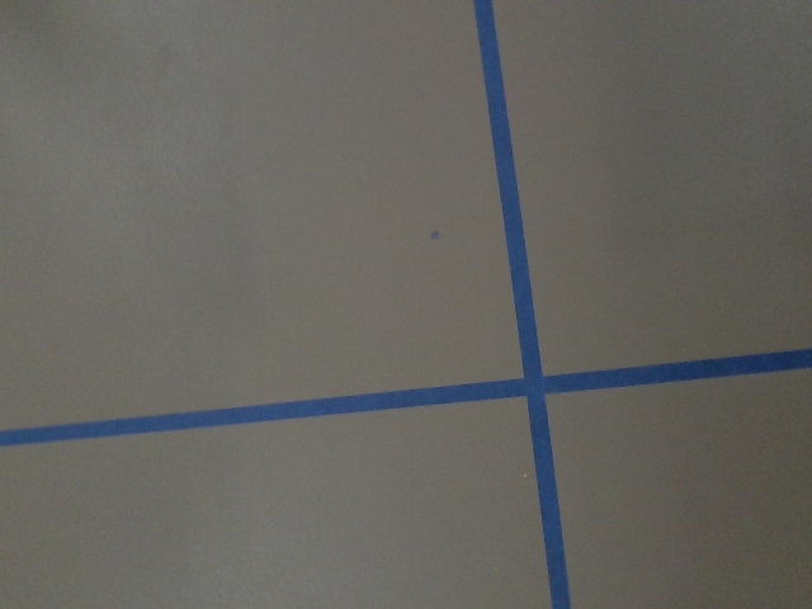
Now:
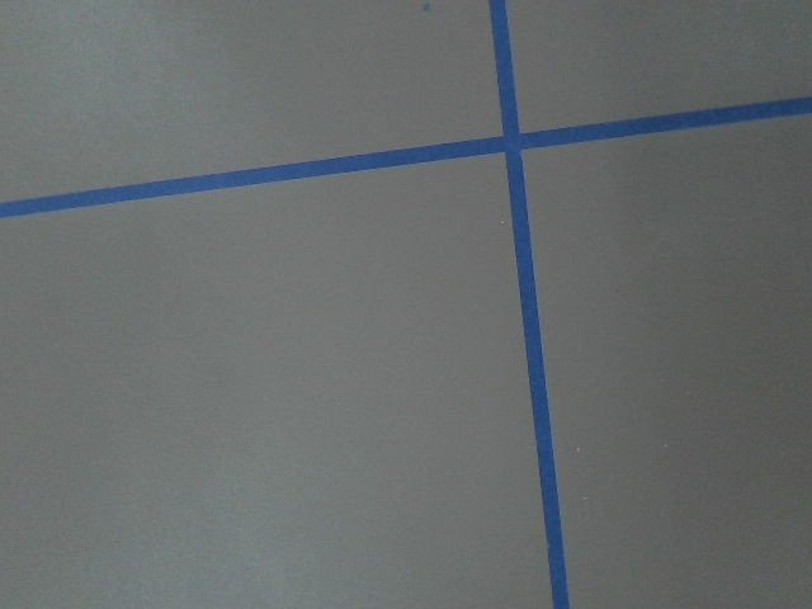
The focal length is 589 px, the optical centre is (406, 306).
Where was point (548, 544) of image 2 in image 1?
out of view
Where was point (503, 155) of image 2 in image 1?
[524, 399]
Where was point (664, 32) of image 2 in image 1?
[705, 266]
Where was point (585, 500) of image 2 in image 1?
out of view
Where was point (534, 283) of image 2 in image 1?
[563, 544]
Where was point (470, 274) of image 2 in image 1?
[489, 531]
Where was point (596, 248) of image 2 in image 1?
[634, 507]
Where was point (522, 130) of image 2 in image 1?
[544, 373]
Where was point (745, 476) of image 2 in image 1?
out of view
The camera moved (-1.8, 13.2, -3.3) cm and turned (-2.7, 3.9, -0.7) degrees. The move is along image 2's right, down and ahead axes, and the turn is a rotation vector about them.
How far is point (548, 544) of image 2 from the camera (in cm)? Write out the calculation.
Same point in image 1: out of view, so can't triangulate
Estimated depth: about 37.7 cm
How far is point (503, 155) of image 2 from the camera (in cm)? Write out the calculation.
Same point in image 1: (524, 399)
Lens distortion: small
Without the rotation = (524, 399) rotated by (2.7, -3.9, 0.7) degrees = (481, 371)
Disparity in y = 371 - 155 = 216 px
Pixels from centre = 371 - 306 = 65 px
Depth = (focal length * move down - pixels from centre * move ahead) / disparity = (589 * 13.2 - 65 * (-3.3)) / 216 = (7774.8 - (-214.5)) / 216 = 7989.3 / 216 = 37.0 cm
